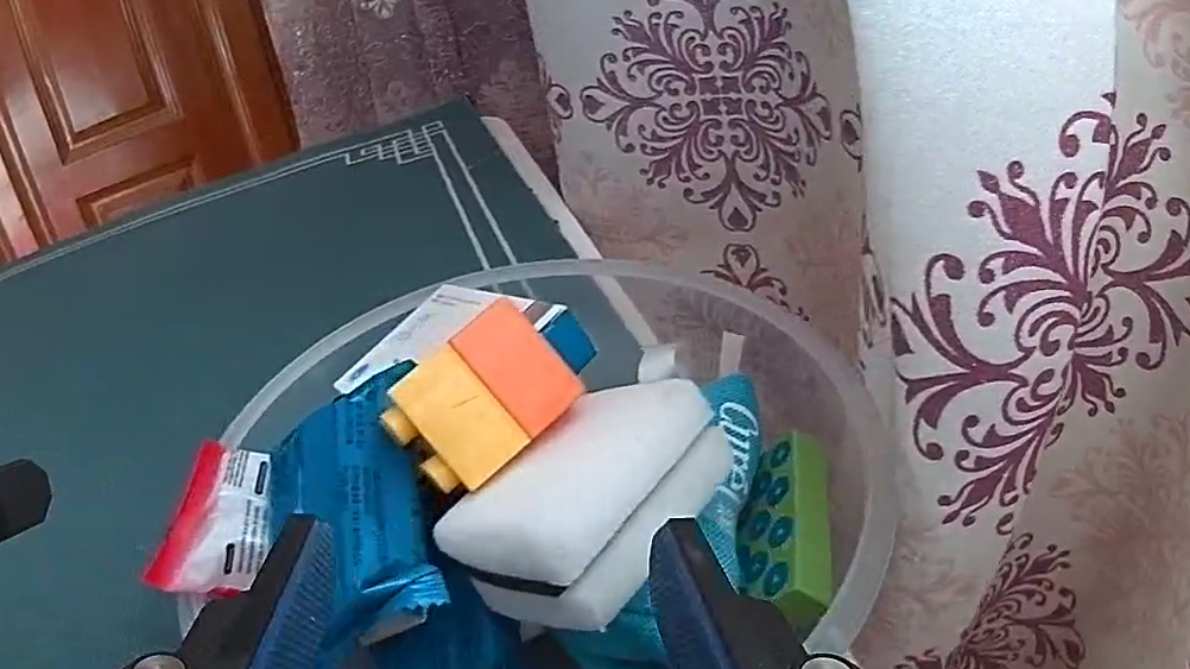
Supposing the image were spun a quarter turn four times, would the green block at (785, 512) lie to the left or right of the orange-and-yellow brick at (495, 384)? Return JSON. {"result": "right"}
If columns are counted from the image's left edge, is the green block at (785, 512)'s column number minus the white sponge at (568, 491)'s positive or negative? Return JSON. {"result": "positive"}
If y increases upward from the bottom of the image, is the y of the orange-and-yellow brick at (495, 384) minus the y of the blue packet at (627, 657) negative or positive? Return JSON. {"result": "positive"}
